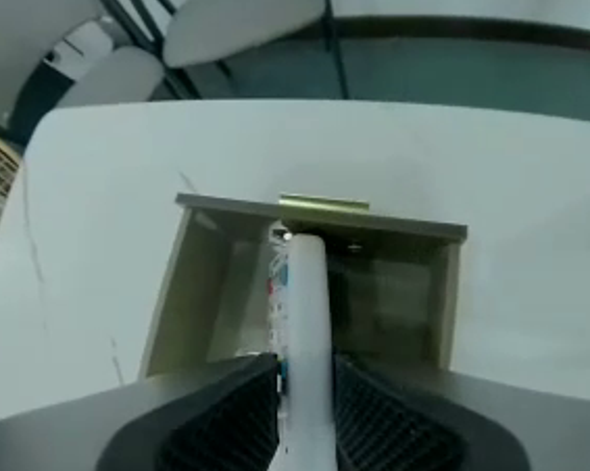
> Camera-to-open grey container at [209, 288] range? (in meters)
0.151 m
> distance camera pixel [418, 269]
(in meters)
0.143 m
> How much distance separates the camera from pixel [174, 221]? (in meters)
0.187 m
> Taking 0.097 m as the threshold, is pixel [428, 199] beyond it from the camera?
yes
